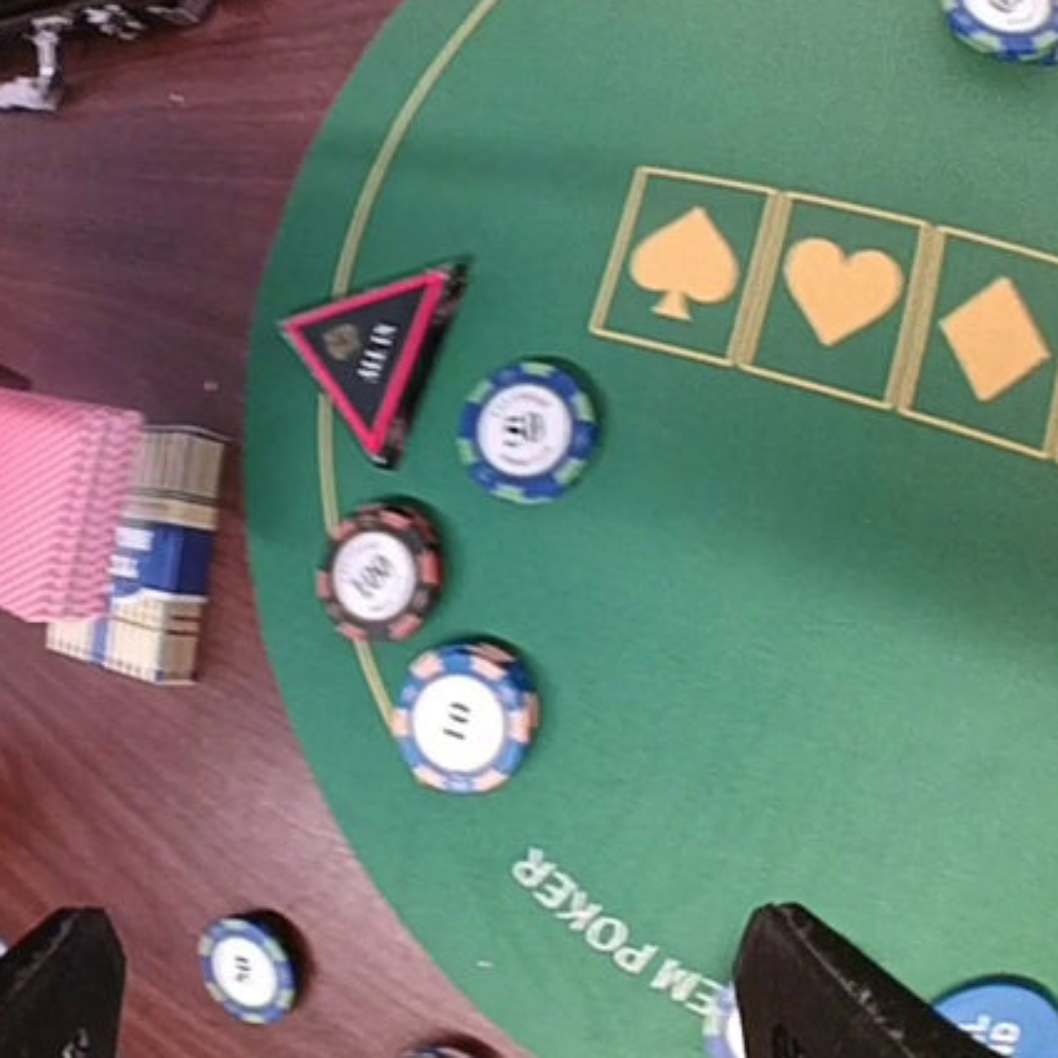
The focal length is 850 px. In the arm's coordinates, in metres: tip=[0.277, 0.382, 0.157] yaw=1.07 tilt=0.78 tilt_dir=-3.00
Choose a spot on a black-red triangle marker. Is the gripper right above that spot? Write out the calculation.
Black-red triangle marker: at (367, 347)
Going straight down, the gripper lands at: (695, 797)
Gap right in the picture ~ -0.090 m
Gap up in the picture ~ 0.137 m
Picture right, in the arm's axes = (cos(yaw), sin(yaw)) = (cos(1.07), sin(1.07)) = (0.480, 0.877)
Picture up, in the arm's axes = (-sin(yaw), cos(yaw)) = (-0.877, 0.480)
Move = gap right * picture right + gap up * picture up = -0.090 * (0.480, 0.877) + 0.137 * (-0.877, 0.480) = (-0.163, -0.013) m
Target = tip + move = (0.277, 0.382) + (-0.163, -0.013) = (0.114, 0.369) m
Distance to move = sqrt((-0.163)**2 + (-0.013)**2) = 0.164 m
Lined up (within 0.02 m)? 0.164 >= 0.02, so no
